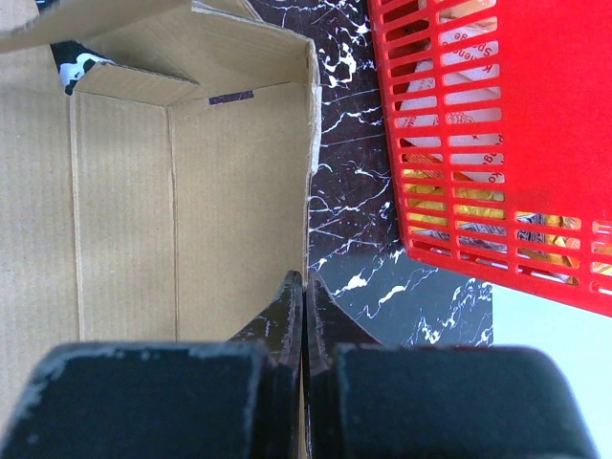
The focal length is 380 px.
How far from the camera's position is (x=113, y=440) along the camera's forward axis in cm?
2.9

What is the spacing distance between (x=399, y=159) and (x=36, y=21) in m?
0.28

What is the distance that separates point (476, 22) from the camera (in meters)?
0.26

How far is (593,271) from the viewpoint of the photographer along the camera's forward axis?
26.1 cm

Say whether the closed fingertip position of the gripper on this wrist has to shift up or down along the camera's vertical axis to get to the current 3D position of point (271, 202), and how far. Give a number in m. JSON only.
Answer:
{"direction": "up", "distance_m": 0.035}

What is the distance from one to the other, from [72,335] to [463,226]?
29.4 centimetres

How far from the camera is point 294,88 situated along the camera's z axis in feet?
0.54

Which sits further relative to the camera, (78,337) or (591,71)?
(591,71)

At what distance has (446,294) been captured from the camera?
0.49 meters

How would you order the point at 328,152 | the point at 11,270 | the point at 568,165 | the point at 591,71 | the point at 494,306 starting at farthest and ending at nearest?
the point at 494,306 → the point at 328,152 → the point at 568,165 → the point at 591,71 → the point at 11,270

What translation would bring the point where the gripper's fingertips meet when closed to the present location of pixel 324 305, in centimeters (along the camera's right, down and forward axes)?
(0.6, 0.0, -4.5)

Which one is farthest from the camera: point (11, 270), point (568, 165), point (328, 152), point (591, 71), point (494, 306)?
point (494, 306)

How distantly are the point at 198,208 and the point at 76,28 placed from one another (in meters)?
0.10

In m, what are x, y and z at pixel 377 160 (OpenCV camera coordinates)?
(0.064, -0.069, 0.353)

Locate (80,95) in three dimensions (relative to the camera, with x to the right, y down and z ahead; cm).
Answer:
(-11.2, -6.8, 18.1)

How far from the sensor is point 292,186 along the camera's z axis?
0.574 feet

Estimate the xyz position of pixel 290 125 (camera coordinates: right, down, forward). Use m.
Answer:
(-0.009, -0.049, 0.169)

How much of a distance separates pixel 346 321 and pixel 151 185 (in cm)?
15.7

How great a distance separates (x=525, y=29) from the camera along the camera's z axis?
237 millimetres

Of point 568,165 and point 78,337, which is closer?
point 78,337

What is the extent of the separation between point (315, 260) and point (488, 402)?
273 millimetres

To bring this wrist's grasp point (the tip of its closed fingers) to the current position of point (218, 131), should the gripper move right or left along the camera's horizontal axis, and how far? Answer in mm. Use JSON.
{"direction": "left", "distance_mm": 46}

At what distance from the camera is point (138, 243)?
7.95 inches

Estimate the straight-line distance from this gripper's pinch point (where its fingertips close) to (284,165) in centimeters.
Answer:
5.8

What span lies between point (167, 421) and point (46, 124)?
0.19 metres

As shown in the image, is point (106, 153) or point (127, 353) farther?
point (106, 153)

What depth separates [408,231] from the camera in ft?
1.21
